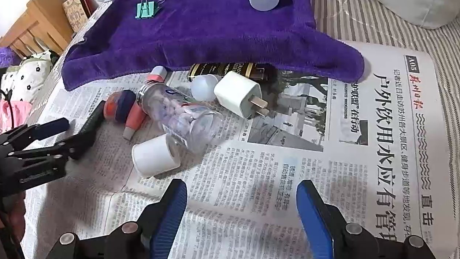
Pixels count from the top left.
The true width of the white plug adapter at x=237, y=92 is twenty-nine millimetres.
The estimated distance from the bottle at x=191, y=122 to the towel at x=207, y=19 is one hundred sixty-eight millimetres.
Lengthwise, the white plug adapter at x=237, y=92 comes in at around forty-six millimetres.
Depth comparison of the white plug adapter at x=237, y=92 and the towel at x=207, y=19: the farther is the towel.
